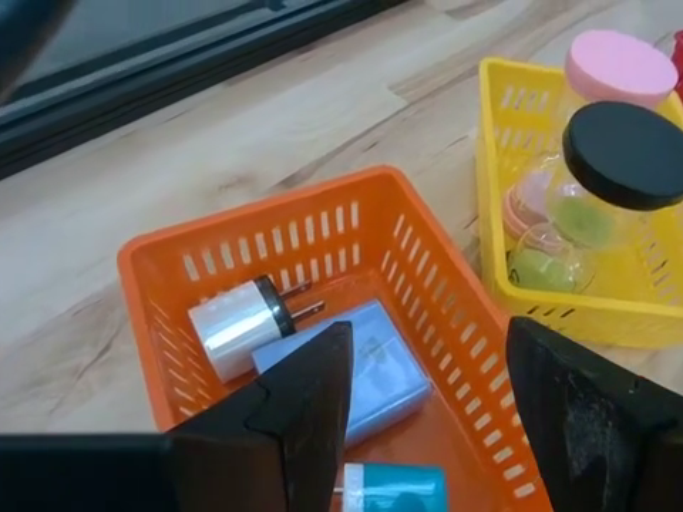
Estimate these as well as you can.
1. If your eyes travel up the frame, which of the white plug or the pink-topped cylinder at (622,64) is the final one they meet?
the pink-topped cylinder
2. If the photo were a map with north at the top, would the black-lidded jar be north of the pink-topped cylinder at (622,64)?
no
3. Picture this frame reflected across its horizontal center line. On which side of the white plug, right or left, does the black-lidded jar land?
right
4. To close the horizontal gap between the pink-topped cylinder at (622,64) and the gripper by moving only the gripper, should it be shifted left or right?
right
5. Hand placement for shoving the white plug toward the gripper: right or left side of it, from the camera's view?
left
